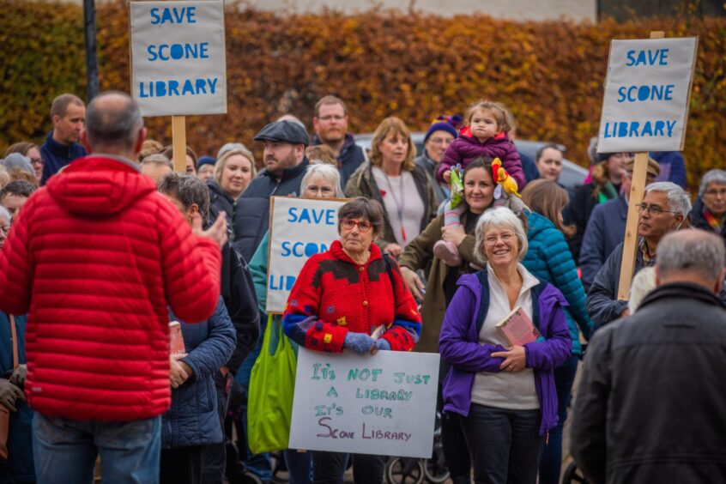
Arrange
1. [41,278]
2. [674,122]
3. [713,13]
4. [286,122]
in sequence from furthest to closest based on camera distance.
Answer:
[713,13], [286,122], [674,122], [41,278]

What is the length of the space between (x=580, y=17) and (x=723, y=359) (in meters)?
31.4

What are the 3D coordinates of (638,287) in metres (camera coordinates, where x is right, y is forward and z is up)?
(1.16, 8.96, -0.19)

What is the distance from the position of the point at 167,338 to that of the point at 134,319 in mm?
395

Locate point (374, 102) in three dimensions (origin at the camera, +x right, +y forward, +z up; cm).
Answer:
(17, 3066, 200)

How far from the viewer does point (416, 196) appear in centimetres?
1724

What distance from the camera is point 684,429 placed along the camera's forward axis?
7.72 metres

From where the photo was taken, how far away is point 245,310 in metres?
12.1

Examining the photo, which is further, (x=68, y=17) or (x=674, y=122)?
(x=68, y=17)

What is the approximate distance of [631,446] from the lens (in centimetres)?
789

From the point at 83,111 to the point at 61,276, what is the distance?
38.8 feet

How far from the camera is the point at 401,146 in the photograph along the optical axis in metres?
17.2

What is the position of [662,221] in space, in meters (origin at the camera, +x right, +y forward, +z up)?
(1.74, 12.39, 0.12)

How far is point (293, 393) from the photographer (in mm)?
13313

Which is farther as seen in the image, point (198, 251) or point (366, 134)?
point (366, 134)

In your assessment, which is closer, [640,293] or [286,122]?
[640,293]

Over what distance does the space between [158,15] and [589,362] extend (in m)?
6.04

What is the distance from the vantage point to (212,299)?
8356 millimetres

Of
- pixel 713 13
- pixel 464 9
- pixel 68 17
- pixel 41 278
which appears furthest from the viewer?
pixel 464 9

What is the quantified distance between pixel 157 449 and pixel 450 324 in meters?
3.90

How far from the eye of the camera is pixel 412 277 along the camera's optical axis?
14620mm

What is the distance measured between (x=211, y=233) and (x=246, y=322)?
3559mm

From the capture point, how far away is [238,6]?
30.5 m
